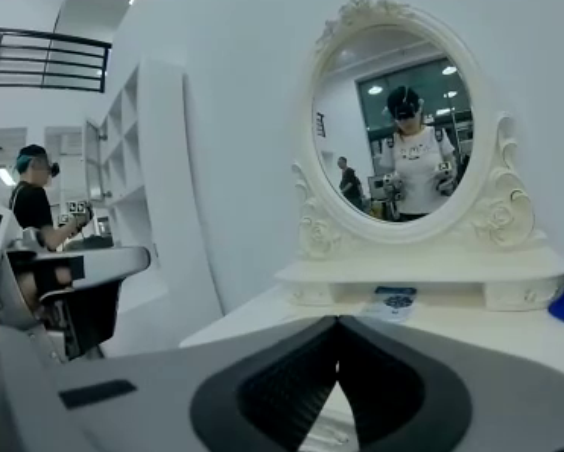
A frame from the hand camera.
The spot at (400, 267) has a depth from the camera of 51.2 cm.
The depth of the spot at (400, 288) is 57.8 cm.
From the camera's viewpoint, the farther of the spot at (136, 219) and the spot at (174, 299) is the spot at (136, 219).
